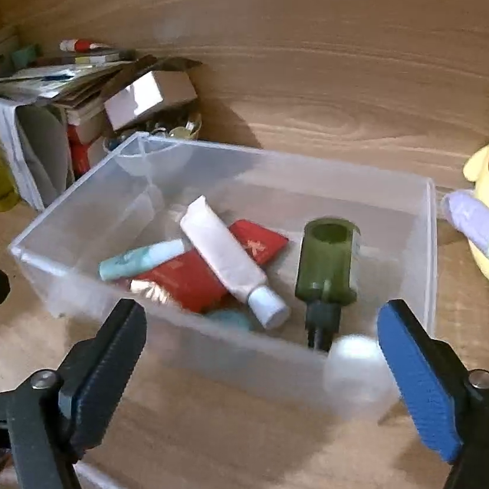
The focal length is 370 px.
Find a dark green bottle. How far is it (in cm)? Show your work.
Location: (328, 261)
Edge pixels: (295, 282), (352, 285)
Size in pixels = √((352 - 295)² + (285 - 282)²) = 57 px
Real size ≈ 3.7 cm
Depth = focal length × real size / size in pixels = 370 × 3.7 / 57 = 24.0 cm
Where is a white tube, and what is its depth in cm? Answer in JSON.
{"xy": [228, 261], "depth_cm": 27.1}
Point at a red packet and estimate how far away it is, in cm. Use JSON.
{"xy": [184, 281], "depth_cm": 24.8}
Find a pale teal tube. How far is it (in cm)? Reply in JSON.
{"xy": [140, 261], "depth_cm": 27.4}
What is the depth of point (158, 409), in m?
0.198
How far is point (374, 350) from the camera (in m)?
0.182
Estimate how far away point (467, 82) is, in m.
0.282
